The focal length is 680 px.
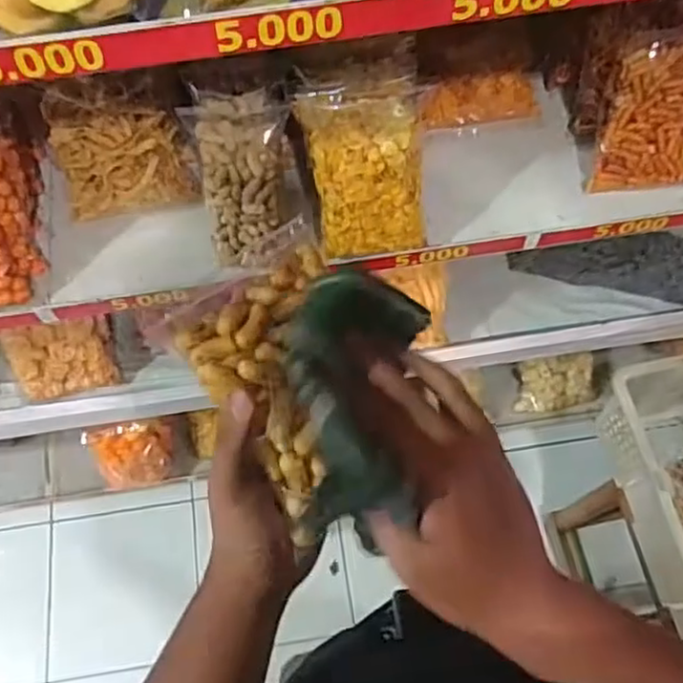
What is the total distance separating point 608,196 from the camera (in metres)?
0.681

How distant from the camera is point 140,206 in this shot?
70.1 cm

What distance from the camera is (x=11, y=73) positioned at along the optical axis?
1.253 ft

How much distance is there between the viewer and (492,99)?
2.324 ft

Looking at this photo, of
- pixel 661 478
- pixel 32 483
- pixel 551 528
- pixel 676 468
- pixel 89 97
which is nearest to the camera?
pixel 89 97

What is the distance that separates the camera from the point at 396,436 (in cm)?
38.3

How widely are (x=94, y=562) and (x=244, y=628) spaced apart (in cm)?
122.3

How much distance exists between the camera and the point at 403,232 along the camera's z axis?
0.638 metres

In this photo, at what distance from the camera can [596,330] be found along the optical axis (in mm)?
923

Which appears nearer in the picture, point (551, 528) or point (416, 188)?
point (416, 188)

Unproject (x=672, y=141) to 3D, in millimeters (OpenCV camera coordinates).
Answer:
(317, -192, 650)

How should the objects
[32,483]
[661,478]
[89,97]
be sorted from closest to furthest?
1. [89,97]
2. [661,478]
3. [32,483]

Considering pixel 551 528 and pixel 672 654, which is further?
pixel 551 528

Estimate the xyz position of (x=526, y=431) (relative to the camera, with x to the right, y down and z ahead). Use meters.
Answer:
(0.374, 0.179, 1.408)

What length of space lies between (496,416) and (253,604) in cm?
99.4

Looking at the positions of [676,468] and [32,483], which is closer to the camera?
[676,468]

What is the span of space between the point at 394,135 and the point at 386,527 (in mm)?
335

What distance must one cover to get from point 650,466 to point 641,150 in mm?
431

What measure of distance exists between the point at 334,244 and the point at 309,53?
175 mm

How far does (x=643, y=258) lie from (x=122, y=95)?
693 mm

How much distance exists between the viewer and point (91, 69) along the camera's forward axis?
0.387 m

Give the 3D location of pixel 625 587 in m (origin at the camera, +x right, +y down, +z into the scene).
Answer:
(0.566, 0.490, 1.417)

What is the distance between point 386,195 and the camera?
60.8 centimetres
